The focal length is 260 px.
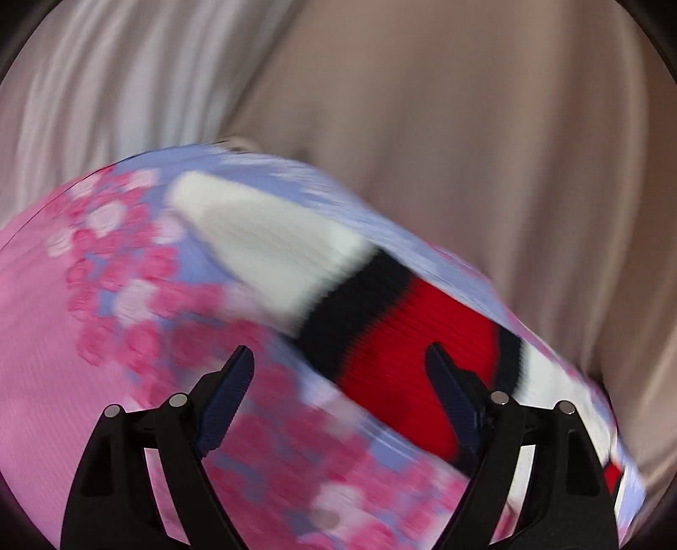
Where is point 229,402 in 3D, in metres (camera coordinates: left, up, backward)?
(0.039, -0.046, -0.082)

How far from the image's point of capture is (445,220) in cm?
31.4

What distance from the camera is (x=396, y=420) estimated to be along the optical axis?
15.3 cm

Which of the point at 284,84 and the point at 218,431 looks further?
the point at 284,84

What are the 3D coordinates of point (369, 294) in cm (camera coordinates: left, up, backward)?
(-2.2, -1.2, -17.5)

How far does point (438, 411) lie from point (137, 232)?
273 mm

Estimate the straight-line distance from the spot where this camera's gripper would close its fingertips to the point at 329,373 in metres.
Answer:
0.045

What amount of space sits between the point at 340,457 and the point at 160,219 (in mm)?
234

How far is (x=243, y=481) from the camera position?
0.105m

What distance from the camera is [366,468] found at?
0.431 feet

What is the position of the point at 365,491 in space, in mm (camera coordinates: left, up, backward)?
(-18, -134, -121)

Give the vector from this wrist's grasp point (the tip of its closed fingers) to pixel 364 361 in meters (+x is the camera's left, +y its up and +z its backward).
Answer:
(-0.019, -0.021, -0.033)

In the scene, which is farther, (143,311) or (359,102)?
(359,102)

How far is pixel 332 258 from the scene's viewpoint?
179 mm

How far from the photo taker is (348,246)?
0.183 metres

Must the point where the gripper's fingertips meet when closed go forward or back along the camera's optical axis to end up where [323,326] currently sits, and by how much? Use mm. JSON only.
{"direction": "forward", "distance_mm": 40}

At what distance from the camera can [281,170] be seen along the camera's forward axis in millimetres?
278

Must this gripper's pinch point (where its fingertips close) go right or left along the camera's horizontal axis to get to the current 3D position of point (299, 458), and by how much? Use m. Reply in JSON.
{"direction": "left", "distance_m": 0.021}

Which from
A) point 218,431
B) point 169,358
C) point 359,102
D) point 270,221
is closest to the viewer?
point 218,431

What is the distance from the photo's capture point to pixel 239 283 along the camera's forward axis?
183mm

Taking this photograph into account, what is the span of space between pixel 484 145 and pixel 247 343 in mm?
299

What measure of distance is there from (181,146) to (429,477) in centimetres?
45.4

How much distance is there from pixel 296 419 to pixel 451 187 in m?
0.291

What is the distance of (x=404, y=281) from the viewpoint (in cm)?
18.6

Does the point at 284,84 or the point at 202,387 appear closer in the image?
the point at 202,387

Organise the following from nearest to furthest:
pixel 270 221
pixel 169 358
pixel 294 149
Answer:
pixel 169 358 → pixel 270 221 → pixel 294 149

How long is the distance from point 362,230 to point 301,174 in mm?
103
